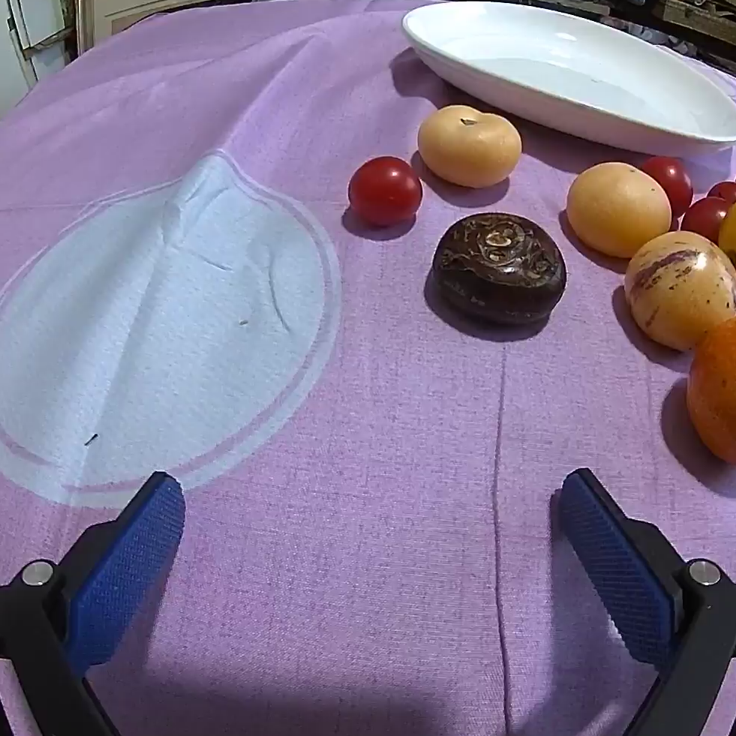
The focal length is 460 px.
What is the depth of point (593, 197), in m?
0.16
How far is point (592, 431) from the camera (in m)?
0.13
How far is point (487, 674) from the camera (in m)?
0.09
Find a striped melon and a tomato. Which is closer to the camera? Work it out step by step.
Striped melon: pixel (681, 297), depth ≈ 12.5 cm
Tomato: pixel (386, 190), depth ≈ 16.4 cm
Depths: 12.5 < 16.4
Closer: striped melon
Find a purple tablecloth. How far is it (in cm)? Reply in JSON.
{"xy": [371, 358], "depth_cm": 14.4}
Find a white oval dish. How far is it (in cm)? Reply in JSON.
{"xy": [573, 75], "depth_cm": 28.9}
